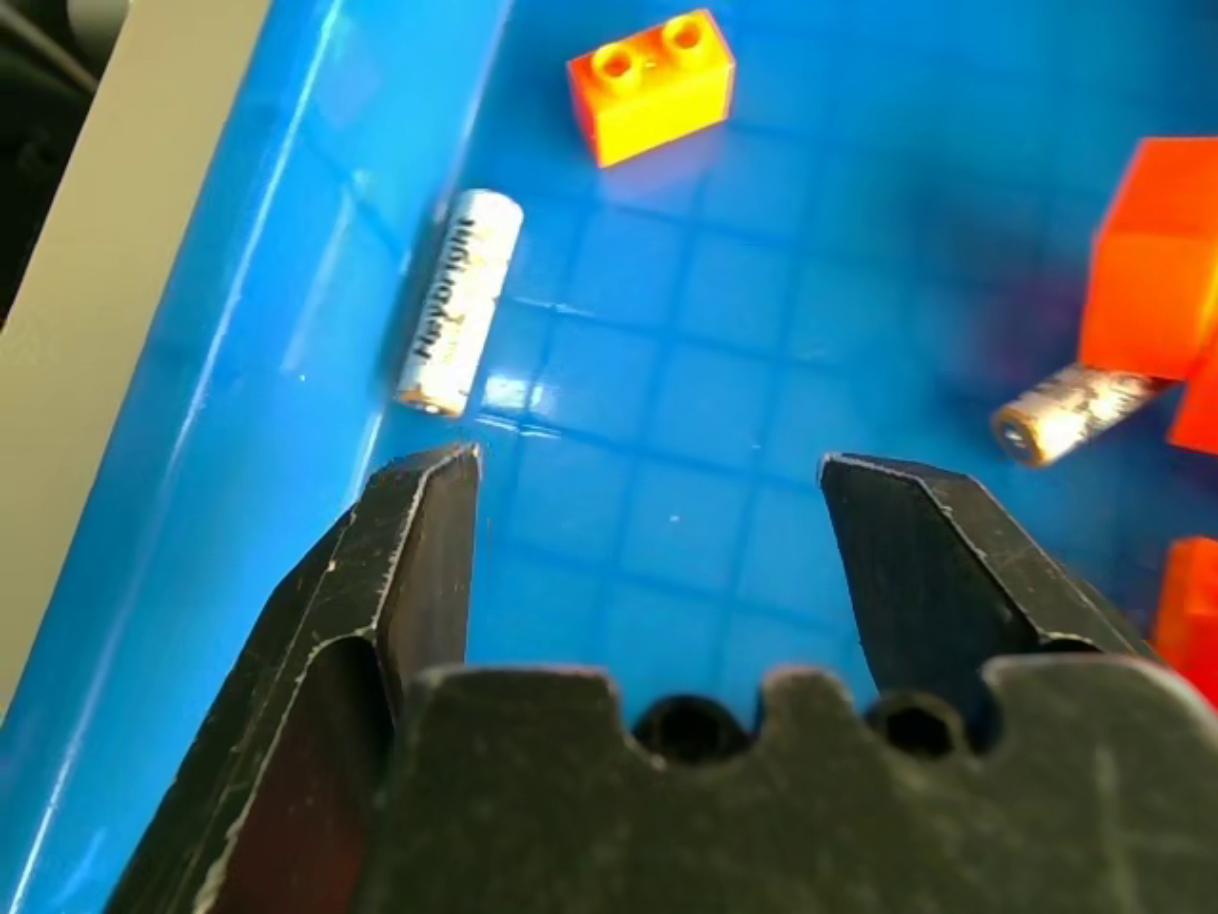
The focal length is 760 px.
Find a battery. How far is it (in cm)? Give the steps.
Pixel: (457, 298)
Opposite edges: (426, 412), (494, 193)
Size in the image = √((494 - 426)² + (412 - 193)²) = 229 px
Actual size ≈ 4.8 cm
Distance from the camera = focal length · actual size / size in the image = 760 · 4.8 / 229 = 15.9 cm
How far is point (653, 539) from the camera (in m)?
0.148
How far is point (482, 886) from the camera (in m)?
0.044
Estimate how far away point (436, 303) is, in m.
0.152
